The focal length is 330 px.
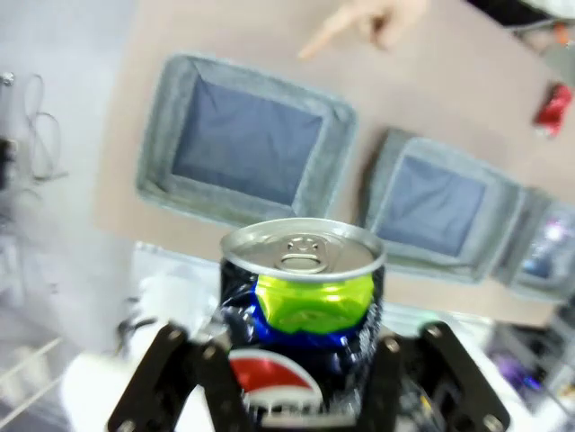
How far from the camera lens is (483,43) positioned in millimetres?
468

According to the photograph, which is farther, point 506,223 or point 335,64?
point 506,223

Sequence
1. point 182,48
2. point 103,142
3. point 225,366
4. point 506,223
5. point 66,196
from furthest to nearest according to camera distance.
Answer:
point 66,196
point 506,223
point 103,142
point 182,48
point 225,366

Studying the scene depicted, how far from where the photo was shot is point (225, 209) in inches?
20.59

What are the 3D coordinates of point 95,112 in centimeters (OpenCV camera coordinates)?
(-89.4, -49.0, 125.0)

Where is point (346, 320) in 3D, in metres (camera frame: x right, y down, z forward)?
(0.018, 0.033, 0.104)

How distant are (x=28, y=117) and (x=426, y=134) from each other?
1.75 meters

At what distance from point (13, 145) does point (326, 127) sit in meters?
1.67

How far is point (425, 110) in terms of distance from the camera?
20.02 inches

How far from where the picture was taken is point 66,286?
1.52 meters

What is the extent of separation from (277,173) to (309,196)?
6.5 cm

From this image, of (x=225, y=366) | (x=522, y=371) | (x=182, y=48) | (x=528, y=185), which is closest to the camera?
(x=225, y=366)

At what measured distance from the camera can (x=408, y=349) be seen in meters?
0.11

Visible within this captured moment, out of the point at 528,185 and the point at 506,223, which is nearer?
the point at 506,223

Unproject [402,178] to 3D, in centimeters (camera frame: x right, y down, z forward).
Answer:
(19.1, -7.2, 53.9)

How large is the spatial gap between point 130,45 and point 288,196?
0.37m

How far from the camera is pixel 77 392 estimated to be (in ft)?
1.22

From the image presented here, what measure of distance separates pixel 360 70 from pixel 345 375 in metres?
0.49

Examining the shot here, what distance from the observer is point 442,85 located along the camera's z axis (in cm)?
49.4

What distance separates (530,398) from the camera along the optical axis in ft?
4.84

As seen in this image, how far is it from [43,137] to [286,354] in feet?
5.70

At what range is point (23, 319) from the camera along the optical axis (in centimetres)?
158.3
